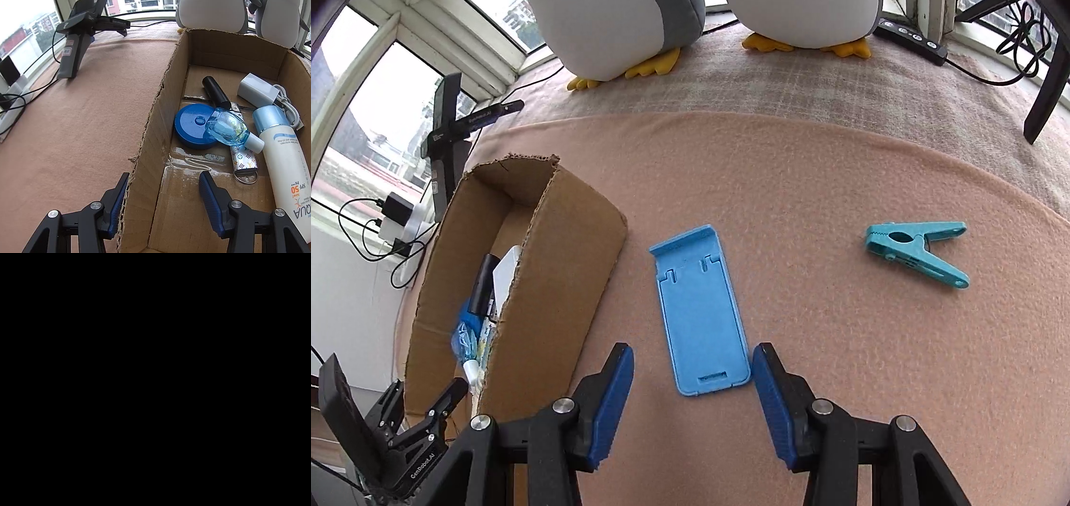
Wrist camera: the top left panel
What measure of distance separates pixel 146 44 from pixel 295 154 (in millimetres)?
308

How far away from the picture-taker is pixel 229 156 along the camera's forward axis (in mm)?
127

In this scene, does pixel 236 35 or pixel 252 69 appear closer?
pixel 236 35

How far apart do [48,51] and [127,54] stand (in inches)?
12.09

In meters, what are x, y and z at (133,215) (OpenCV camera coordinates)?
(-0.012, 0.046, 0.070)

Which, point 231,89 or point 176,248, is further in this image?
point 231,89

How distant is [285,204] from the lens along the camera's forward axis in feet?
0.235

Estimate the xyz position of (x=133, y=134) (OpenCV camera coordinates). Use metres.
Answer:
(-0.023, 0.008, 0.162)

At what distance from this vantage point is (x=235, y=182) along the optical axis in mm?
113

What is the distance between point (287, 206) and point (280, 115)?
8.8cm

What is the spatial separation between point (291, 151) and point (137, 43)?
0.323 meters

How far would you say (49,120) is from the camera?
19.9 cm

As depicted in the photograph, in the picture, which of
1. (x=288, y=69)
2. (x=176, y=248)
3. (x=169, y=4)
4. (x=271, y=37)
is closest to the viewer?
(x=176, y=248)

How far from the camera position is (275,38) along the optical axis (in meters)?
0.243

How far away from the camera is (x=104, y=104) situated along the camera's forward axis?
0.196 meters

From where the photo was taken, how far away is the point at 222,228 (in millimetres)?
58

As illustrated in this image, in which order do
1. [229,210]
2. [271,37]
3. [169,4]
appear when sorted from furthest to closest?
[169,4], [271,37], [229,210]

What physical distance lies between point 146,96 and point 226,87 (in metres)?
0.105

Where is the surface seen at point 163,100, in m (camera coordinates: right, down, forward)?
(0.005, -0.019, 0.109)

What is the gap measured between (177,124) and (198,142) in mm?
27

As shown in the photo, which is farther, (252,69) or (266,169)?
(252,69)

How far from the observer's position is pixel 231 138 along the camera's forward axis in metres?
0.115

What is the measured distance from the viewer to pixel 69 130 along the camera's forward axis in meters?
0.180
